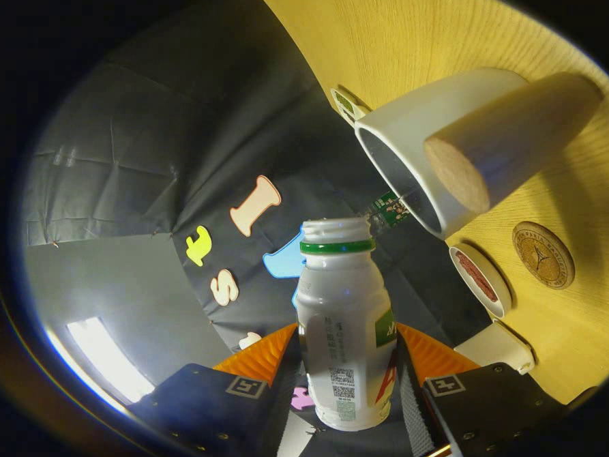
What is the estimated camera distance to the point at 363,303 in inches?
3.58

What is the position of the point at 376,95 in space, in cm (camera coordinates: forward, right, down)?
(25.8, 9.1, -22.5)

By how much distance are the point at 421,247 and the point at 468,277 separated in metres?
0.337

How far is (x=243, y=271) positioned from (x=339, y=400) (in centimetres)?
102.1

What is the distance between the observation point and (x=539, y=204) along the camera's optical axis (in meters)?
0.082

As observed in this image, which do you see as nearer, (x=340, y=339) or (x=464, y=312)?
(x=340, y=339)

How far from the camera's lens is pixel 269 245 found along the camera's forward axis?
3.161ft

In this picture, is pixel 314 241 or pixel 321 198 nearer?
pixel 314 241

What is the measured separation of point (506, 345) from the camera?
24.6cm

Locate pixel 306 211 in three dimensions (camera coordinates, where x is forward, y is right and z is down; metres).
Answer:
(0.871, 0.007, -0.077)

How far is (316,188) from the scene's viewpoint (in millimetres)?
848

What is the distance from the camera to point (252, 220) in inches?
39.46

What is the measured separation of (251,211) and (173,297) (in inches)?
41.58

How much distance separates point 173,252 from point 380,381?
5.229ft

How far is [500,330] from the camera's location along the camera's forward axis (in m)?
0.305

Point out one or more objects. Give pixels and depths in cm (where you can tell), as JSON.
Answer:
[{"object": "round coaster", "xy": [542, 254], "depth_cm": 9.6}, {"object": "counter", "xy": [589, 338]}, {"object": "white cup", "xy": [412, 146]}, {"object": "uncapped bottle", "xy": [344, 324], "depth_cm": 9.1}]

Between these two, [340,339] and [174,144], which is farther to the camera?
[174,144]

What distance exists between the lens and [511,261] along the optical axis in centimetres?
17.2
